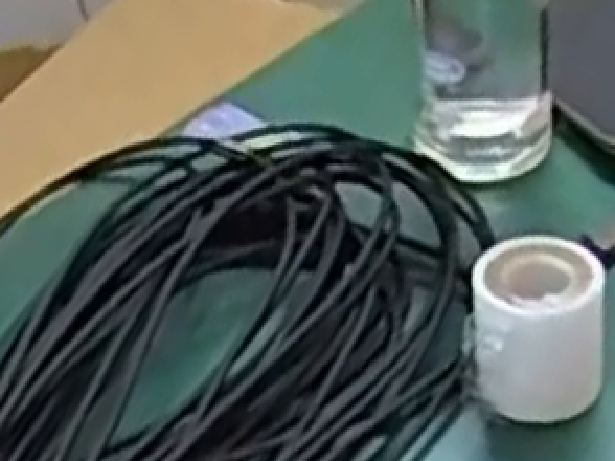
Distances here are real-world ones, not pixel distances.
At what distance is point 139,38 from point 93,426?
1012 mm

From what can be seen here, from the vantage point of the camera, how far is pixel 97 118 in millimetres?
1564

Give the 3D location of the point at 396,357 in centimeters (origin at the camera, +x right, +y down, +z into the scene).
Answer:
(3.4, 4.8, 59.6)

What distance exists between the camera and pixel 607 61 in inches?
30.40

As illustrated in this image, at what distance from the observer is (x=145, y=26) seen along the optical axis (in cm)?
154.4

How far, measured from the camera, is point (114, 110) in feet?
5.116

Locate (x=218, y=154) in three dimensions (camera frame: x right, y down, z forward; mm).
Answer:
(-38, -33, 674)

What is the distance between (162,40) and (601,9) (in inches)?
32.99

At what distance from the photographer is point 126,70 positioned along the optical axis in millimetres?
1553

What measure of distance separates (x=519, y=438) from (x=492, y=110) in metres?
0.189

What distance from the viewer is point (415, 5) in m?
0.677

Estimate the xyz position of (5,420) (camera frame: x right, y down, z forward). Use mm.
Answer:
(-105, 66, 554)

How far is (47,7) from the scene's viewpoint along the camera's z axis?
6.240ft

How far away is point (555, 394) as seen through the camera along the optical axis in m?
0.564

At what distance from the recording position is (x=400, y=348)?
1.976 ft

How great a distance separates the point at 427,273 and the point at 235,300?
8.1 centimetres
